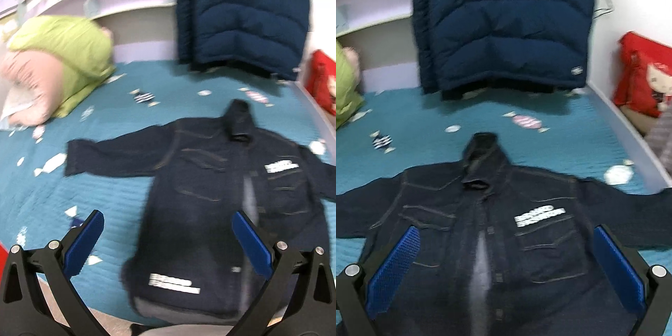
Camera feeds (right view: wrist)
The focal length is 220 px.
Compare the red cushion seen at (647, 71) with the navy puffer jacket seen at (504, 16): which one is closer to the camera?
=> navy puffer jacket
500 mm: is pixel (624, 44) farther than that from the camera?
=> Yep
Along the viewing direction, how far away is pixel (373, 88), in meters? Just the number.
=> 0.988
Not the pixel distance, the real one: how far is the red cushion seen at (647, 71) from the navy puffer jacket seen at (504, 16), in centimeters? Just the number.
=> 75.7
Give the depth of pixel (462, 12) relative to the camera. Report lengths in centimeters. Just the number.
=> 51.5
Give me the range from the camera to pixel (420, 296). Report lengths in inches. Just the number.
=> 11.4
